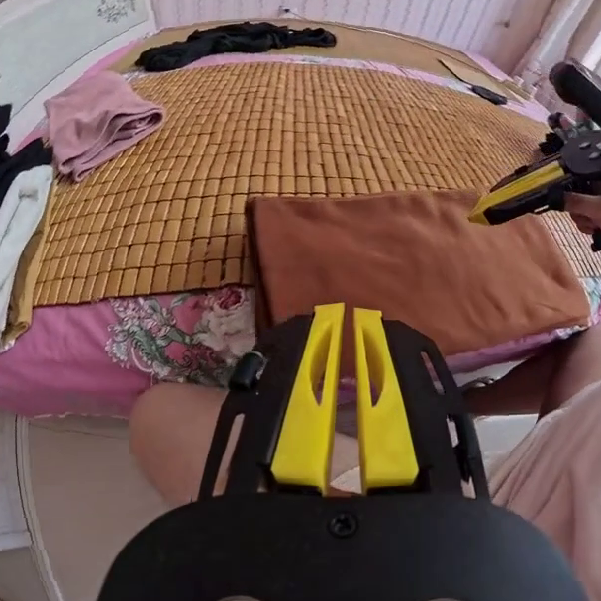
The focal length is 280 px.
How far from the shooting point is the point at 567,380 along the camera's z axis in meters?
0.27

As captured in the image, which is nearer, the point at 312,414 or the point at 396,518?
the point at 396,518

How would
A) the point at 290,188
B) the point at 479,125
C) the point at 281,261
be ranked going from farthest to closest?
the point at 479,125
the point at 290,188
the point at 281,261

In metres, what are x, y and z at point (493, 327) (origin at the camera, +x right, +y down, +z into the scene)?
(0.213, 0.030, 0.260)

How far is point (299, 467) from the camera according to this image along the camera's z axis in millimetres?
62

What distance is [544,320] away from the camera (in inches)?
10.42

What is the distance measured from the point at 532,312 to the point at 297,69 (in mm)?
764

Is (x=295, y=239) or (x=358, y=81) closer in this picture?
(x=295, y=239)

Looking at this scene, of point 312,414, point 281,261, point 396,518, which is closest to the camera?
point 396,518

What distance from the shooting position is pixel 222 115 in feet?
1.47

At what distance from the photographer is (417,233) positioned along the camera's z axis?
0.30 meters

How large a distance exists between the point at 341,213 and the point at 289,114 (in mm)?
303

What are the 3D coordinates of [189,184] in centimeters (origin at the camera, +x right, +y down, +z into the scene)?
(-15.6, -15.6, 35.4)

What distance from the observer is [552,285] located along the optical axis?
28.8 centimetres

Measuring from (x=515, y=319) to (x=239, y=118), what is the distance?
539 millimetres

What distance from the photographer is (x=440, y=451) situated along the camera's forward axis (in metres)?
0.06

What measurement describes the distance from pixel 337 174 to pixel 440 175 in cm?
18.2

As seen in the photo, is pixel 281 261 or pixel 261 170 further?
pixel 261 170

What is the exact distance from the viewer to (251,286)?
0.948ft

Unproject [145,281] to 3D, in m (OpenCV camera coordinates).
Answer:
(-0.172, -0.021, 0.286)

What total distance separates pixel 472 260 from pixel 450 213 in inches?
2.85

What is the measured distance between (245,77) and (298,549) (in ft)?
2.58

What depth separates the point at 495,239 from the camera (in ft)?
1.01
